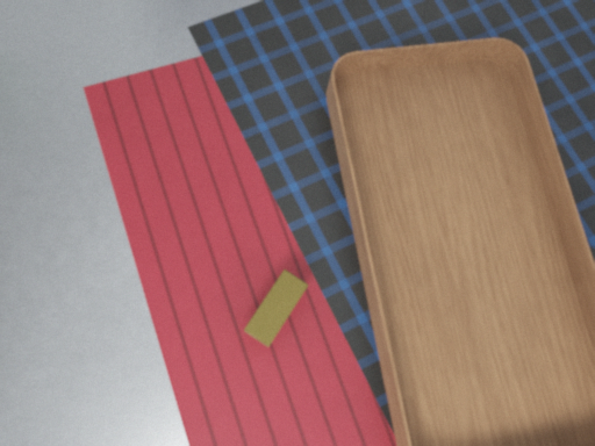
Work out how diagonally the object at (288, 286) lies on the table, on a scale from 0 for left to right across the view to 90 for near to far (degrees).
57
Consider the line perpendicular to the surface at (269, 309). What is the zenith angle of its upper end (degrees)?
0
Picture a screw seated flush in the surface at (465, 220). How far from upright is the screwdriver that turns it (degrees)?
0
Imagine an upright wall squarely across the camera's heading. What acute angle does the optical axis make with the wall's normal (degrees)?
73
